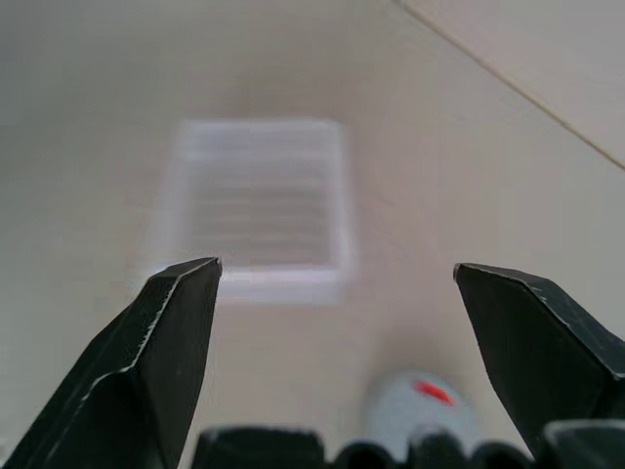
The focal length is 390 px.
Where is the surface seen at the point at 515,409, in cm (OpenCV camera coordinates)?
(4.1, 3.5, 7.6)

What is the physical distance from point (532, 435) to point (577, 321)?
0.078 feet

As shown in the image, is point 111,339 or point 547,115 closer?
point 111,339

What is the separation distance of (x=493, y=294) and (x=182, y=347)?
0.066 m

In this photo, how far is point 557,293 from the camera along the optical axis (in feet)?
0.235

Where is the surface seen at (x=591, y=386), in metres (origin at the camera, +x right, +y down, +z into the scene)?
(0.044, 0.024, 0.059)

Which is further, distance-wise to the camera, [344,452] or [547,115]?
[547,115]

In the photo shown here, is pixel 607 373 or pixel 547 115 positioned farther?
pixel 547 115

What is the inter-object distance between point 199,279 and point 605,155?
0.324 m

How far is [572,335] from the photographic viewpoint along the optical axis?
0.063m

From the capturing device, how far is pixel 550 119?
0.305 m

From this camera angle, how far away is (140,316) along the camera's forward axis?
0.066m

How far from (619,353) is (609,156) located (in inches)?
11.56

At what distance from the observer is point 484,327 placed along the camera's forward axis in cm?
8.8

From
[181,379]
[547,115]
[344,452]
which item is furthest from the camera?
[547,115]

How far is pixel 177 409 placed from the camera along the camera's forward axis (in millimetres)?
71

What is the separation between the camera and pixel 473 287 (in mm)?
94

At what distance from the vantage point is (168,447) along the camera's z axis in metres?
0.067

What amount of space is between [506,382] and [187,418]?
6.5 centimetres

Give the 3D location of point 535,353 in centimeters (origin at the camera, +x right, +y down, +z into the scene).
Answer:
(4.2, 2.2, 7.0)

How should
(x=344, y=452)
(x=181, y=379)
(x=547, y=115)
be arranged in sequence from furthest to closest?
(x=547, y=115), (x=181, y=379), (x=344, y=452)

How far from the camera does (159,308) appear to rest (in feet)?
0.222

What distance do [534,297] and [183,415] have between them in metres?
0.070
